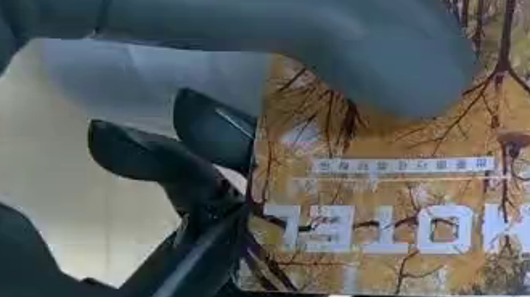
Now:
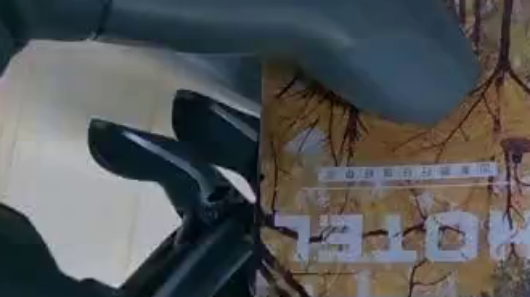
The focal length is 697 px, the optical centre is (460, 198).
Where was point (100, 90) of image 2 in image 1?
[63, 125]
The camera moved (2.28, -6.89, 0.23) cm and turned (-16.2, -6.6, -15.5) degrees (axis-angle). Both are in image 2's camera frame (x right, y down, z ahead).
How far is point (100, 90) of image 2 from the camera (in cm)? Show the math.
Same point in image 1: (63, 125)
Lens distortion: small
With the camera's turn undone = (63, 125) rotated by (16.2, 6.6, 15.5) degrees = (193, -174)
Disparity in y = -174 - 90 = -264 px
Pixels from centre = -174 - 198 = -372 px
Depth = (focal length * move down - pixels from centre * move ahead) / disparity = (697 * (-6.89) - (-372) * 0.23) / (-264) = (-4802.33 - (-85.56)) / (-264) = -4716.77 / (-264) = 17.9 cm
